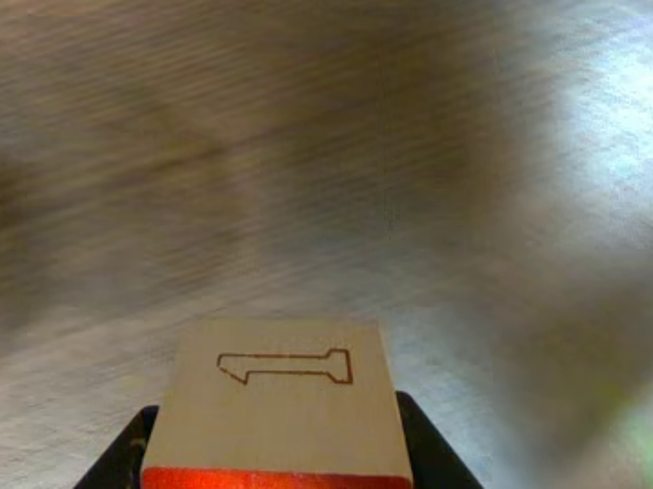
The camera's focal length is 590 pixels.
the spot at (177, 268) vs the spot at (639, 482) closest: The spot at (177, 268).
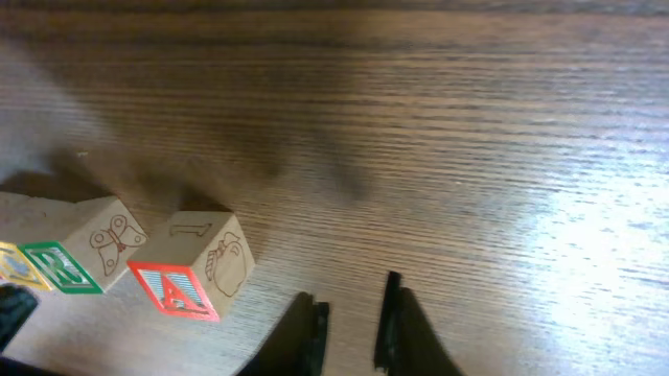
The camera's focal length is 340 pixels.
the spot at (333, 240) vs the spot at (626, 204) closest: The spot at (626, 204).
